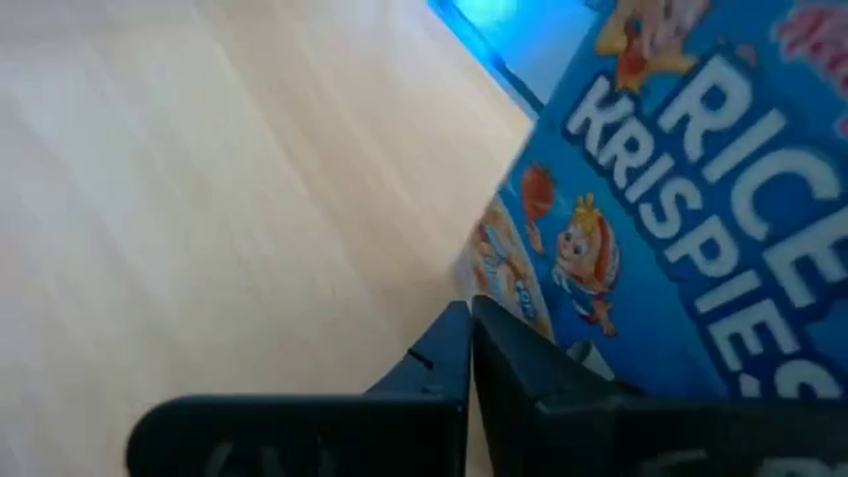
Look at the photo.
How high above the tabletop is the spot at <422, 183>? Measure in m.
0.000 m

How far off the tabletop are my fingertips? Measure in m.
0.024 m

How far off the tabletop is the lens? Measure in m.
0.121 m

